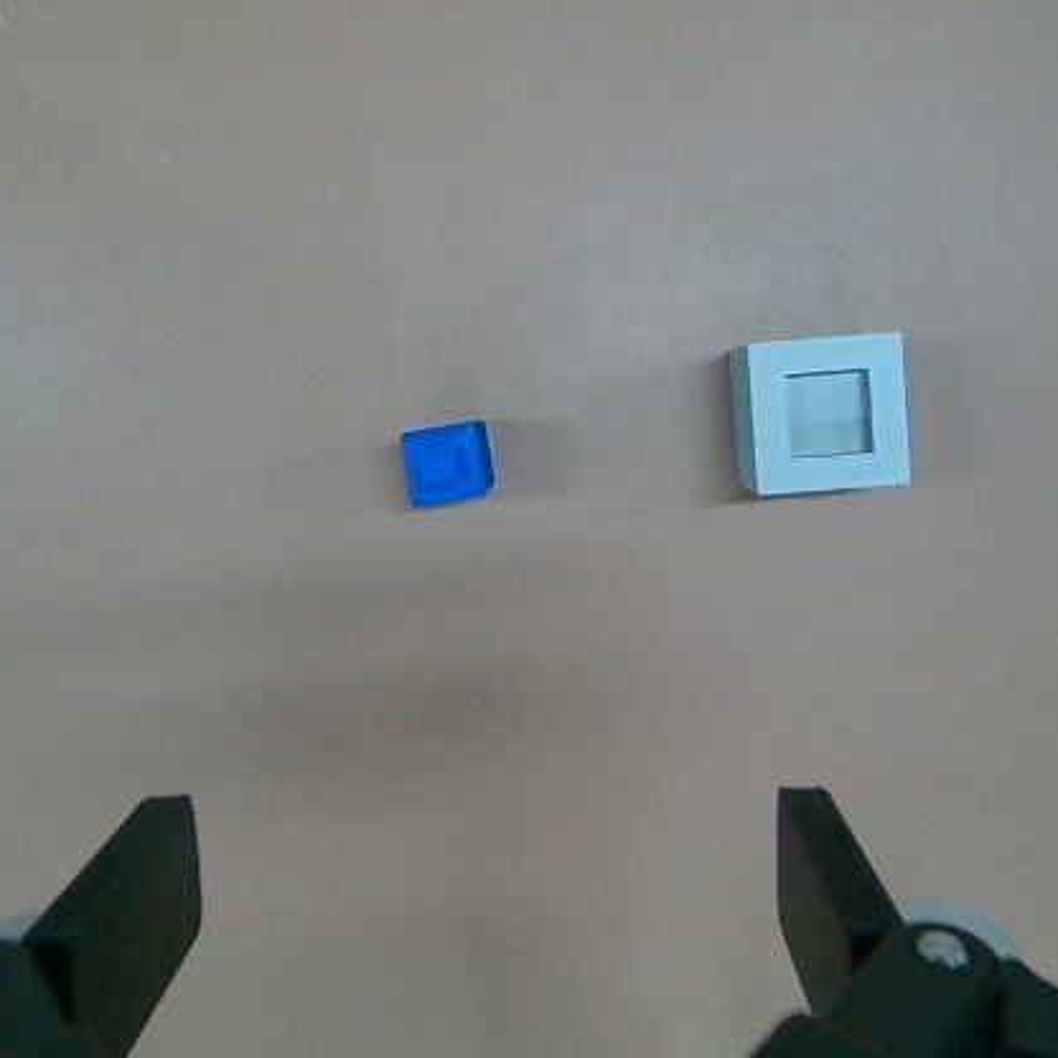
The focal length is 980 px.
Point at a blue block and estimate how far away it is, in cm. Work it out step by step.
Location: (448, 459)
Endpoints: (405, 471), (490, 456)
Size in the image = √((490 − 405)² + (471 − 456)²) = 86 px
True size ≈ 5.2 cm
Distance = focal length × true size / size in the image = 980 × 5.2 / 86 = 59.3 cm
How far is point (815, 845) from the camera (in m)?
0.117
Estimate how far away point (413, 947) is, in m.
0.691
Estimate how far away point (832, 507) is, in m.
0.661
